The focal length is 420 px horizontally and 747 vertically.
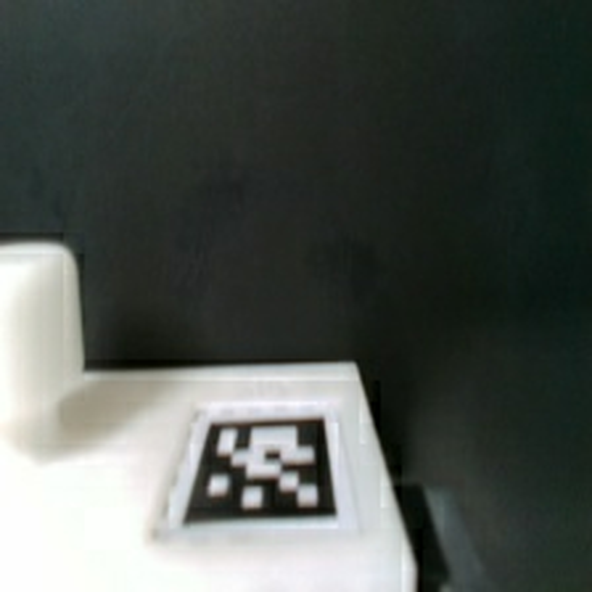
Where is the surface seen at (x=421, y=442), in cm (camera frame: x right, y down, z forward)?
(2.8, 1.9, 9.5)

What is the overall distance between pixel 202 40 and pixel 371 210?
0.039 metres

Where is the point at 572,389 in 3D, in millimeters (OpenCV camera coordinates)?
(61, 12, 94)

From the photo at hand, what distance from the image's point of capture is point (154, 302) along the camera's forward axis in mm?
89

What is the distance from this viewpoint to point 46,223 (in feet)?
0.282

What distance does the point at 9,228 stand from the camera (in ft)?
0.282

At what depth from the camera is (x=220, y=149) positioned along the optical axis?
0.278 ft

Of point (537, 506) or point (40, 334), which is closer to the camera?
point (40, 334)

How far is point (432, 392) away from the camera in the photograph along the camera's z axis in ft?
0.306

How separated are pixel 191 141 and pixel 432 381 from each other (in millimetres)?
59

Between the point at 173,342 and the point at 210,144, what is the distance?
0.025 metres

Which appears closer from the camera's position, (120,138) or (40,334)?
(40,334)

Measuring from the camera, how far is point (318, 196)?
87 millimetres

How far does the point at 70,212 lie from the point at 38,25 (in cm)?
2.1

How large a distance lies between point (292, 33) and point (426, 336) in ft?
0.151

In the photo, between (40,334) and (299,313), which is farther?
(299,313)

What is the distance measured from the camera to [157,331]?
90 mm

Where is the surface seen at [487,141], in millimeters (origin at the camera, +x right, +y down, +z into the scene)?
(38, -17, 86)

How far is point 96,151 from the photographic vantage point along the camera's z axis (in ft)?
0.277

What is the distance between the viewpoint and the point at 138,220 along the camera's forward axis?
3.40 inches
